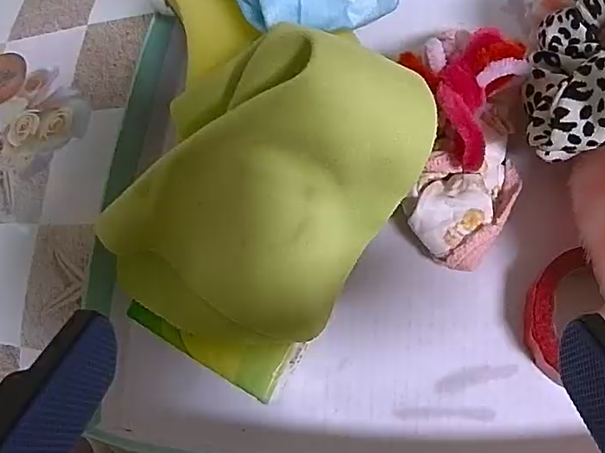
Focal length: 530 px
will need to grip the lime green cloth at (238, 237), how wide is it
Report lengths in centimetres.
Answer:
7.0 centimetres
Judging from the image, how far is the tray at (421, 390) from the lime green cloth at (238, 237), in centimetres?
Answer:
8.9 centimetres
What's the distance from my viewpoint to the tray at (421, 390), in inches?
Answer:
7.0 inches
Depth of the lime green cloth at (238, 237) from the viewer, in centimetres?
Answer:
15.2 centimetres
